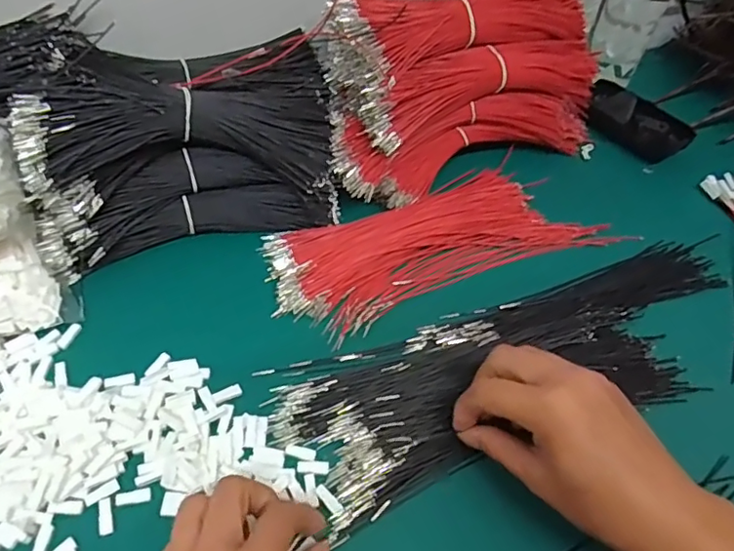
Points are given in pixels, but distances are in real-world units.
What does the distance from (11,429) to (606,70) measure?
0.625 meters

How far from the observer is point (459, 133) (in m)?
0.508

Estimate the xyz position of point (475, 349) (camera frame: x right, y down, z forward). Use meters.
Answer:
(0.076, 0.052, 0.403)

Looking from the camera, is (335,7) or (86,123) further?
(335,7)

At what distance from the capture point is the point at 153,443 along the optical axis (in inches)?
14.03

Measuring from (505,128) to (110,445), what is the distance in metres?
0.410

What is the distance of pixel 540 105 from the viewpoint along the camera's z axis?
50.9cm

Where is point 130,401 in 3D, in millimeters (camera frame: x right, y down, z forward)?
(-154, 82, 369)

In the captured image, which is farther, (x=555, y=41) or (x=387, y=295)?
(x=555, y=41)

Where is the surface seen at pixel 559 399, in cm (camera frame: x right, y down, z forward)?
(9.8, 6.3, 29.3)

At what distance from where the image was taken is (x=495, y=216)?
0.477m

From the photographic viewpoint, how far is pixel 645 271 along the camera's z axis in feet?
1.543

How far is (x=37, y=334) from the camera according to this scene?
1.304 ft

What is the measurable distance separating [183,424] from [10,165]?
21.4 centimetres

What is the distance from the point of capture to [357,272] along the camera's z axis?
17.20 inches

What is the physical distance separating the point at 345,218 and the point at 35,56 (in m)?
0.260

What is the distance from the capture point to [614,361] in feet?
1.314

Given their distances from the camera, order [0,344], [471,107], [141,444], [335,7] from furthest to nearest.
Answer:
[471,107] > [335,7] > [0,344] > [141,444]

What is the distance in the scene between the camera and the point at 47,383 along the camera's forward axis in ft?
1.235

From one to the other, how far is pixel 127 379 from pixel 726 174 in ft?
1.799

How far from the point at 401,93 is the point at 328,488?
11.68 inches

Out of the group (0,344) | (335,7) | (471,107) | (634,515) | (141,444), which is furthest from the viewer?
(471,107)

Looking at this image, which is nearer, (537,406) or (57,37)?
(537,406)
